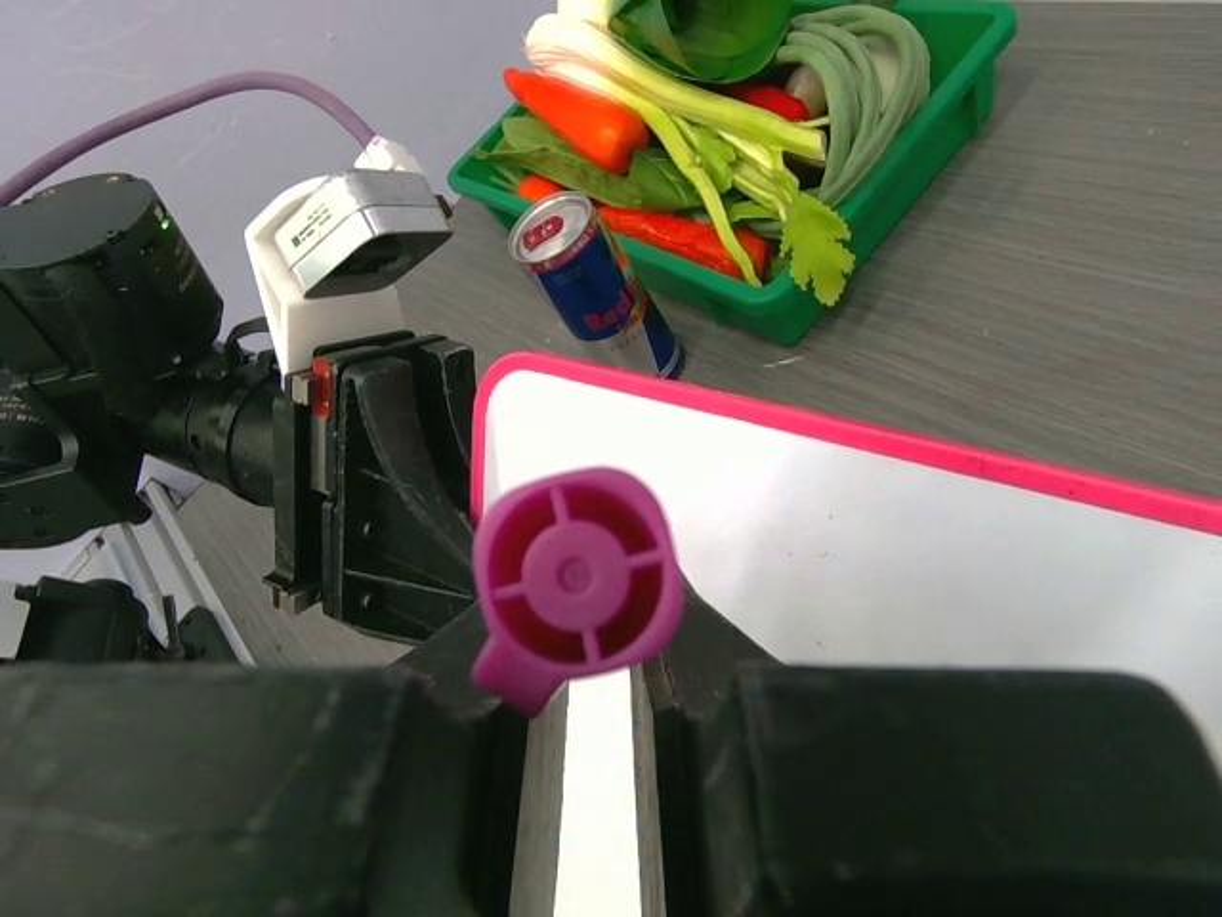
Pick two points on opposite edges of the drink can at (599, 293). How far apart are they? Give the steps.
Actual size ≈ 4.7 cm
Edges: (562, 318), (633, 272)
Apparent size = sqrt((633 - 562)^2 + (318 - 272)^2) = 85 px
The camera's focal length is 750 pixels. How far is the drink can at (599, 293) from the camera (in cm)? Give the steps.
Depth = focal length * actual size / apparent size = 750 * 4.7 / 85 = 41.5 cm
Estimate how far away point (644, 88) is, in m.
0.491
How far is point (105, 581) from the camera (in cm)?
44.7
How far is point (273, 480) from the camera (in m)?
0.258
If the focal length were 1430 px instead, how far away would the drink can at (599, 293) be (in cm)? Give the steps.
Depth = focal length * actual size / apparent size = 1430 * 4.7 / 85 = 79.1 cm
